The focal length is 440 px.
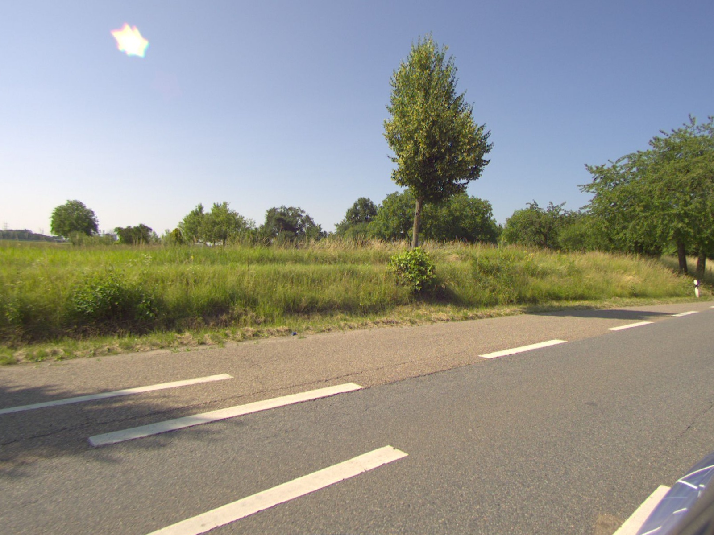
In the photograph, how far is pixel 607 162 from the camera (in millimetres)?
33570

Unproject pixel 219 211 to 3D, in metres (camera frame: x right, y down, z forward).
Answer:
(-15.10, -5.86, 47.88)

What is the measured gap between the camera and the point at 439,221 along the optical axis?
67.6 m

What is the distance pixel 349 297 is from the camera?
13252 mm

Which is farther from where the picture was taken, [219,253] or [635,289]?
[635,289]

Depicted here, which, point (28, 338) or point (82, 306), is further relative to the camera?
point (82, 306)

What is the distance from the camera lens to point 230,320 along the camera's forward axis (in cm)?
1051

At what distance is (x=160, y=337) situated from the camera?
8.28 meters

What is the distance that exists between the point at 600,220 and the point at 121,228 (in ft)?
178

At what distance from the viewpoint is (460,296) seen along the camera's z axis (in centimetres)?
1630

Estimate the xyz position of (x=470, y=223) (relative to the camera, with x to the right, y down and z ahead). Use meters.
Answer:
(19.52, -7.38, 77.64)

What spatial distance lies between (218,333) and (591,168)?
114ft

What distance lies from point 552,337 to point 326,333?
492 cm

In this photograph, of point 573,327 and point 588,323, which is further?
point 588,323

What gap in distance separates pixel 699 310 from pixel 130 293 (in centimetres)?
1965

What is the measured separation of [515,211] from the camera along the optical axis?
2698 inches

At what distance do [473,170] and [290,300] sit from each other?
7939 millimetres

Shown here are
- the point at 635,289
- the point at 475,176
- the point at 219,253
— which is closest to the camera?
the point at 475,176

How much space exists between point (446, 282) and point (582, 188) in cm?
2534

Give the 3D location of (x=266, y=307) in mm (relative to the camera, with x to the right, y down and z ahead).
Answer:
(-2294, 987, 11124)

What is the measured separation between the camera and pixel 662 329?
1194 centimetres

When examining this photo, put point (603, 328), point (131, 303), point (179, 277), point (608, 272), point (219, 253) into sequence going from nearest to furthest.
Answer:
point (131, 303)
point (179, 277)
point (603, 328)
point (219, 253)
point (608, 272)

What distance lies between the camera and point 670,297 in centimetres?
2429
